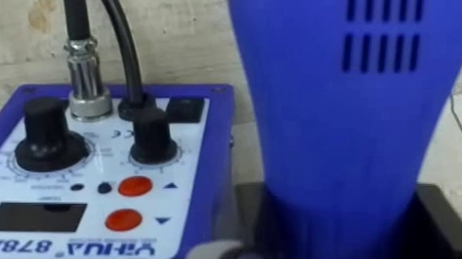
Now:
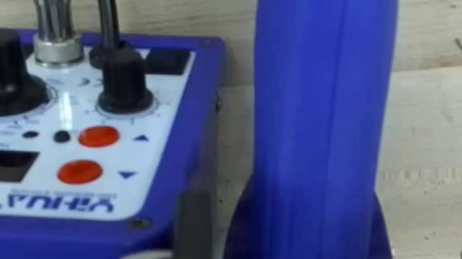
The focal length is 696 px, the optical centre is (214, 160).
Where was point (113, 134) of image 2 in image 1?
[146, 183]
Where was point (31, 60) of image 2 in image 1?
[69, 115]
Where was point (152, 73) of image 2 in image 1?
[174, 123]
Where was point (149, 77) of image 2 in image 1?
[172, 127]
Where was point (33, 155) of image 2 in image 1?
[82, 206]
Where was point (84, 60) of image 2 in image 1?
[114, 112]
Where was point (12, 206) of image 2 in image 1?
[72, 254]
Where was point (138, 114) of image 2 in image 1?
[165, 163]
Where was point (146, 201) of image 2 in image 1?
[181, 244]
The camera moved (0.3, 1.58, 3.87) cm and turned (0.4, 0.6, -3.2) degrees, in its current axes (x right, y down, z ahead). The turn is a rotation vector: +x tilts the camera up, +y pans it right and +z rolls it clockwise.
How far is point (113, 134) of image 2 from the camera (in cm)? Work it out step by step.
In image 1: (146, 183)
Lens distortion: small
Corrected for the turn = (146, 183) rotated by (-0.4, -0.6, 3.2) degrees = (137, 184)
Shift in y = 184 − 134 = 50 px
Pixels from centre = 184 − 160 = 24 px
Depth = (focal length × move down − pixels from centre × move ahead) / shift = (696 × 1.58 − 24 × 3.87) / 50 = (1099.68 − 92.88) / 50 = 1006.8 / 50 = 20.1 cm
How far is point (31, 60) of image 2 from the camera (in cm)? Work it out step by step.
In image 1: (69, 115)
Lens distortion: small
Corrected for the turn = (69, 115) rotated by (-0.4, -0.6, 3.2) degrees = (64, 112)
Shift in y = 112 − 60 = 52 px
Pixels from centre = 112 − 160 = -48 px
Depth = (focal length × move down − pixels from centre × move ahead) / shift = (696 × 1.58 − (-48) × 3.87) / 52 = (1099.68 − (-185.76)) / 52 = 1285.44 / 52 = 24.7 cm
